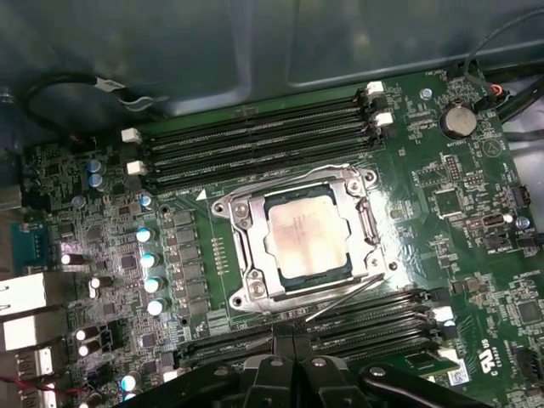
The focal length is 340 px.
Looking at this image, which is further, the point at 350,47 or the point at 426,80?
the point at 426,80

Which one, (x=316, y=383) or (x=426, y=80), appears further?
(x=426, y=80)

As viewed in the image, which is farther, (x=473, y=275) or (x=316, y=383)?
(x=473, y=275)

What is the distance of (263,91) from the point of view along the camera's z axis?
20.8cm

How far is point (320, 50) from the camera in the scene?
18.0cm

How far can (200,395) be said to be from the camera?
0.092 meters

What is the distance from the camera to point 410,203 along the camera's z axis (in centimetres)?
20.8

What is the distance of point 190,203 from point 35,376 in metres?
0.119

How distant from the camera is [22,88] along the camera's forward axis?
154 millimetres

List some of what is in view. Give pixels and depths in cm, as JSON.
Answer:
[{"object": "green motherboard", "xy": [476, 213], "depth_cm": 20.8}, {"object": "thin metal locking lever", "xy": [332, 304], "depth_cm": 19.4}, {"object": "thin silvery metal cpu cover", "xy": [244, 213], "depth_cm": 19.7}]

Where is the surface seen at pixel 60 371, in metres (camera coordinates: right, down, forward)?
(-0.112, 0.087, 0.178)

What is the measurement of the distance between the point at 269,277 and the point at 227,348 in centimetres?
4.6

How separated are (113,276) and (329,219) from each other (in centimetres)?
13.0

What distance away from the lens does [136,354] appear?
18.8 centimetres

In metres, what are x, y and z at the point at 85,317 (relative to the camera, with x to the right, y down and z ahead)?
(-0.105, 0.063, 0.191)

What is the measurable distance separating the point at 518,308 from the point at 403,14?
17.9 cm

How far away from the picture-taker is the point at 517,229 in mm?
207

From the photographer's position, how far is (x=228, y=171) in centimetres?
20.4
